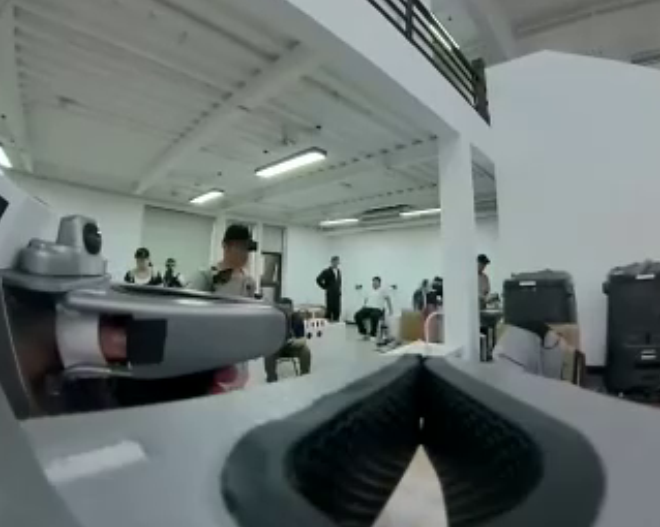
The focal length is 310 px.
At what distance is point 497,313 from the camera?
3.508 m

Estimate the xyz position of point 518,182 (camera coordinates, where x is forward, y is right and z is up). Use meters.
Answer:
(2.720, 1.932, 0.802)

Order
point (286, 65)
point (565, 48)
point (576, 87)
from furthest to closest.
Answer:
point (565, 48) → point (576, 87) → point (286, 65)

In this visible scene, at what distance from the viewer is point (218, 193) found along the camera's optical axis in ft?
15.409

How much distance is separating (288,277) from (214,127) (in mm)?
3785

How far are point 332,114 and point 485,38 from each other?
11.567ft

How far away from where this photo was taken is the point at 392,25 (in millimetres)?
1696

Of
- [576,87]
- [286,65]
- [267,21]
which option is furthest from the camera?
[576,87]

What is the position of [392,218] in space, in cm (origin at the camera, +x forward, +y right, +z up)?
(552.8, 111.2, 81.9)

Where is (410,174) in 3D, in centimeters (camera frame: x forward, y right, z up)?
(421.7, 113.5, 127.6)

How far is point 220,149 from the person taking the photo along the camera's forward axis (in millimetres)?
3594

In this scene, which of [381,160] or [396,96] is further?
[381,160]

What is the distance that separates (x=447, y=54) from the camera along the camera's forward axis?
2.681m

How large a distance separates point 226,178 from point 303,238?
2.010m

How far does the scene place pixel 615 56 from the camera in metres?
3.821

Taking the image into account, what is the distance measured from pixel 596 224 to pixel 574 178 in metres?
0.510

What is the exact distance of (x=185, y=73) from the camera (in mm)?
2119

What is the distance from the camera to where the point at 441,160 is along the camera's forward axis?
8.191ft

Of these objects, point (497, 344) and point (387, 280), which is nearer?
point (497, 344)

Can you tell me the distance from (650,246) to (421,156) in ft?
8.224

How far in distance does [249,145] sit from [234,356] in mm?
3701

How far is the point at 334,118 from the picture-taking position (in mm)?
2750

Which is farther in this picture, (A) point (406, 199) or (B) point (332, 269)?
(B) point (332, 269)
